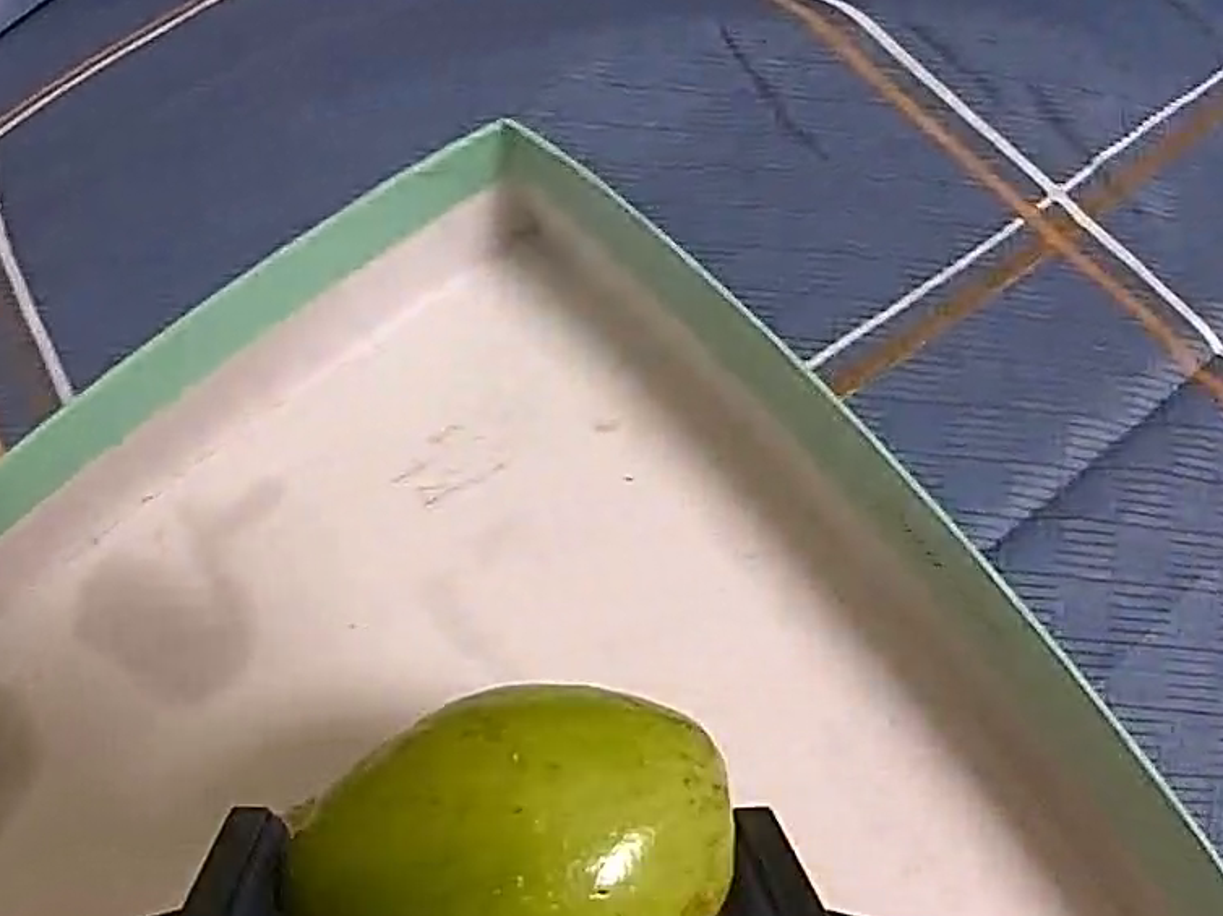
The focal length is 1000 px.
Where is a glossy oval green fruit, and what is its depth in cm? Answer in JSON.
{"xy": [527, 855], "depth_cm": 9.2}
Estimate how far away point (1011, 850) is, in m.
0.135
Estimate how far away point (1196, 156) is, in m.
0.171
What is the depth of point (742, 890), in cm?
10.0
